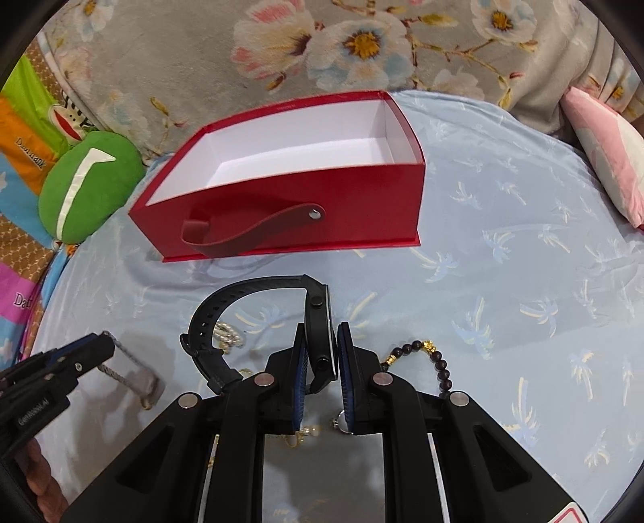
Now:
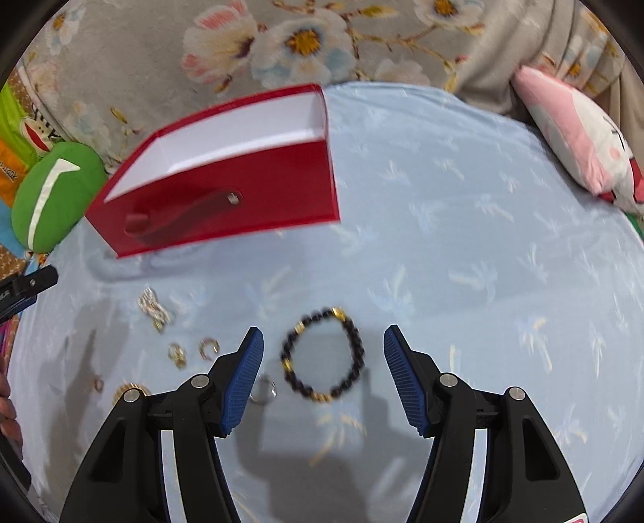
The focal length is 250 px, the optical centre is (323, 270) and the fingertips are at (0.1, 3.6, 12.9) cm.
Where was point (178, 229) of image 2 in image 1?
[246, 241]
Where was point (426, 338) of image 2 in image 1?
[501, 371]
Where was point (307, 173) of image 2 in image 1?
[397, 195]
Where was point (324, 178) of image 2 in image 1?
[415, 201]
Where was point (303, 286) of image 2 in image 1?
[390, 314]
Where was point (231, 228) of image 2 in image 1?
[303, 243]
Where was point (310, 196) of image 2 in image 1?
[395, 218]
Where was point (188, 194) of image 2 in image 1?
[258, 204]
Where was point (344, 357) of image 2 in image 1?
[432, 388]
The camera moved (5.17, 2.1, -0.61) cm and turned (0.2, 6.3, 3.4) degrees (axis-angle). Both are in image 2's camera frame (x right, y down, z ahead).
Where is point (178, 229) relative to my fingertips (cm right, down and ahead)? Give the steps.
In image 1: (246, 241)
Lens distortion: too large to triangulate
Depth by eye ≈ 21.7 cm
Right of the camera ≈ -14.4 cm
Down from the camera ≈ -4.1 cm
From the fingertips = (right, down, depth) − fingertips = (-14.4, -4.1, 21.7) − (0.1, 3.6, 12.9) = (-14.5, -7.7, 8.8) cm
Between the fingers? no
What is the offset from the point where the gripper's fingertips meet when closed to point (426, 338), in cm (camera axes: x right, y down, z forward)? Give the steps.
In image 1: (501, 371)
Lens distortion: too large to triangulate
Depth by eye ≈ 16.8 cm
Right of the camera ≈ 7.6 cm
Down from the camera ≈ 5.0 cm
From the fingertips = (right, down, depth) − fingertips = (7.6, 5.0, 16.8) − (0.1, 3.6, 12.9) = (7.5, 1.4, 3.9) cm
Between the fingers? no
